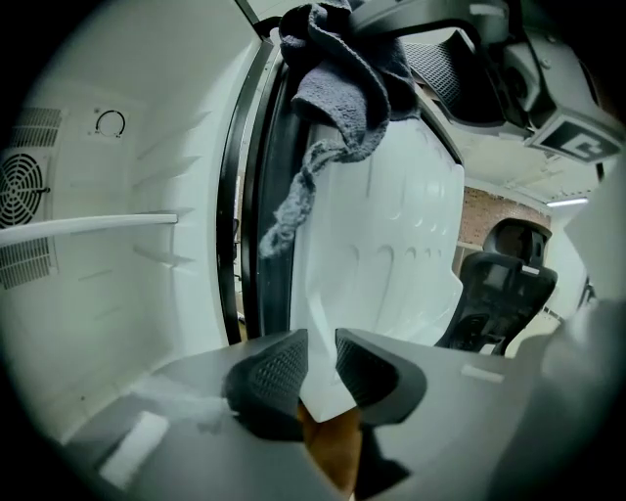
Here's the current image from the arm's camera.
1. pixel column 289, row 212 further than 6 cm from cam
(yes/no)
Yes
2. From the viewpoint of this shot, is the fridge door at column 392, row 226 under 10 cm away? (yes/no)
No
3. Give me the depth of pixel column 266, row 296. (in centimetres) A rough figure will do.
About 10 cm
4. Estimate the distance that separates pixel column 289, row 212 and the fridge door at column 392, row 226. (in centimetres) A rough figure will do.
About 12 cm
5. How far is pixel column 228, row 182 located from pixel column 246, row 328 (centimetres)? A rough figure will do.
About 13 cm
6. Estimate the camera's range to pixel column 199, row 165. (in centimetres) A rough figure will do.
About 8 cm
